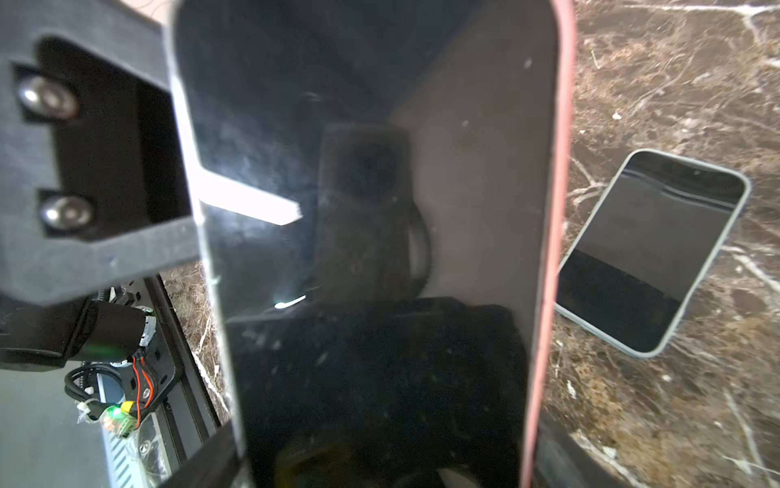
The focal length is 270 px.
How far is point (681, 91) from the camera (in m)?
0.247
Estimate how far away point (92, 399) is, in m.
0.325
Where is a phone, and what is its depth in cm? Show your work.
Position in the image: (646, 246)
Endpoints: (596, 335), (694, 159)
Size in the image = sqrt((694 - 596)^2 + (335 - 159)^2) = 201 px
Real size: about 15.2 cm
Distance = focal length * real size / size in the image = 270 * 15.2 / 201 = 20.4 cm
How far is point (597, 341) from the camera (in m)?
0.198
